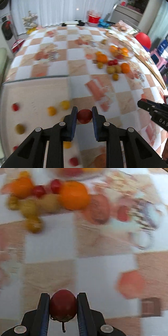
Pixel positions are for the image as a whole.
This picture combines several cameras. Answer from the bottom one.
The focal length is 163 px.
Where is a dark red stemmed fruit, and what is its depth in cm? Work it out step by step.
Position in the image: (63, 307)
Endpoints: (49, 300), (74, 316)
Size in the image = sqrt((74 - 49)^2 + (316 - 300)^2) = 30 px
Actual size ≈ 2.1 cm
Distance = focal length * actual size / size in the image = 163 * 2.1 / 30 = 11.4 cm
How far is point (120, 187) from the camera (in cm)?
20.7
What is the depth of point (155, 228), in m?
0.173
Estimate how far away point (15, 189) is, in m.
0.217
